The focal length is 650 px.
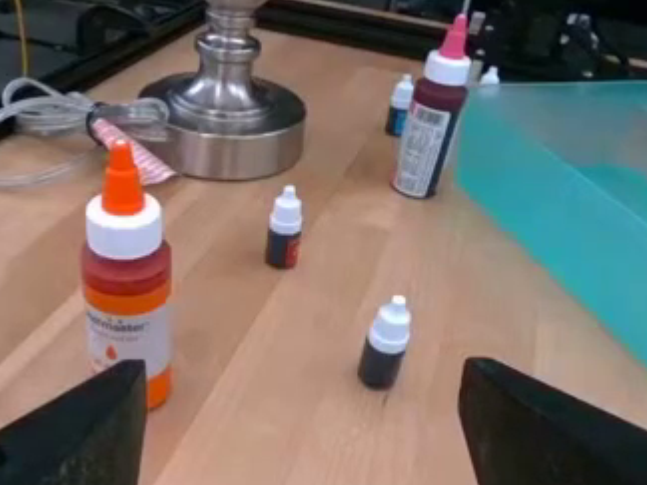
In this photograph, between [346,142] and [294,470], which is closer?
[294,470]

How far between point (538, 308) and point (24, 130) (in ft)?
1.221

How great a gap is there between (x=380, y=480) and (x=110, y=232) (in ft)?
0.487

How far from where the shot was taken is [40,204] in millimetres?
398

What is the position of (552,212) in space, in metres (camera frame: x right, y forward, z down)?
(0.137, 0.412, -0.018)

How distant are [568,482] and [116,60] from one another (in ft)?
1.942

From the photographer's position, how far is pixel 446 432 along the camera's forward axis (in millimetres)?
294

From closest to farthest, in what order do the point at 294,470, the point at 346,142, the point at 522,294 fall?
1. the point at 294,470
2. the point at 522,294
3. the point at 346,142

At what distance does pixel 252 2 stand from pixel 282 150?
0.100 m

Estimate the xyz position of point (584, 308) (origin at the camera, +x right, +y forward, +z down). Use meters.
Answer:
(0.150, 0.392, 0.039)

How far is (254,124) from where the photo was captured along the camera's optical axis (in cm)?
45.3

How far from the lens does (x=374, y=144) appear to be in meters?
0.538

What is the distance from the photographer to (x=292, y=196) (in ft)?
1.185

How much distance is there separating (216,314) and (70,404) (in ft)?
0.845

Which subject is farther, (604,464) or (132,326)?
(132,326)

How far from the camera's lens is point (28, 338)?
29.9 cm

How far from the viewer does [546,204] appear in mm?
416

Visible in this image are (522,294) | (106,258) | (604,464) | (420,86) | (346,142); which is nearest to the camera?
(604,464)

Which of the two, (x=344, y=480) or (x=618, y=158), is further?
(x=618, y=158)

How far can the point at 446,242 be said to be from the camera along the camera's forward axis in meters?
0.429

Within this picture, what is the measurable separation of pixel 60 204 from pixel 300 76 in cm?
32.2

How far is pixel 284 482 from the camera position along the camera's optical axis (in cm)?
25.7

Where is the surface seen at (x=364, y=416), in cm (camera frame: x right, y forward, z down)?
(1.8, 29.4, 7.9)
